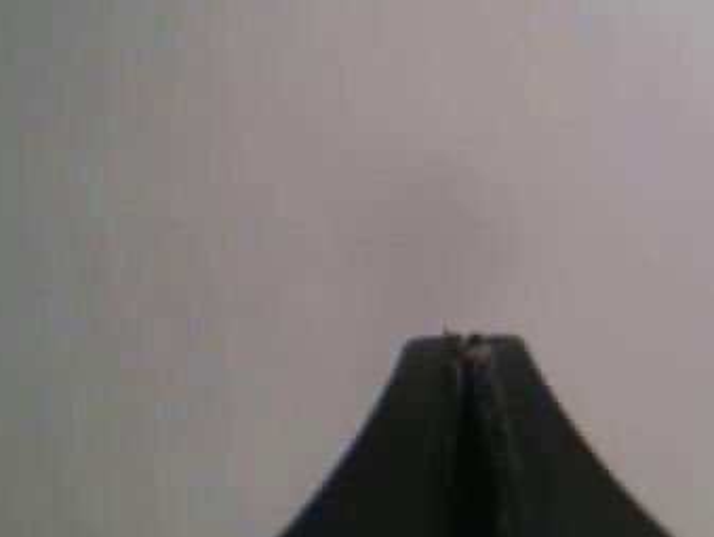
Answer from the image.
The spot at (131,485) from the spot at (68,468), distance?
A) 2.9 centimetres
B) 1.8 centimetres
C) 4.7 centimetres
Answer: C) 4.7 centimetres
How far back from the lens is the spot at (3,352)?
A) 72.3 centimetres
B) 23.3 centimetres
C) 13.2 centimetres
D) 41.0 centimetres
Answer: A) 72.3 centimetres
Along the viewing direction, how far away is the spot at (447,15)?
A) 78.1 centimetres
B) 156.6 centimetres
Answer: A) 78.1 centimetres
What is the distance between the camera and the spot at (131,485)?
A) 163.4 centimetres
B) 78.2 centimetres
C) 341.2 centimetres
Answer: B) 78.2 centimetres
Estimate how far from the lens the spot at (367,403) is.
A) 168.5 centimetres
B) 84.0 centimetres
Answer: B) 84.0 centimetres
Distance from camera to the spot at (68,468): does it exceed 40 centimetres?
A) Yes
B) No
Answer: A) Yes
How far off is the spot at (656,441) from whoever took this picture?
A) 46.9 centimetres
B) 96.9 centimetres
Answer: B) 96.9 centimetres
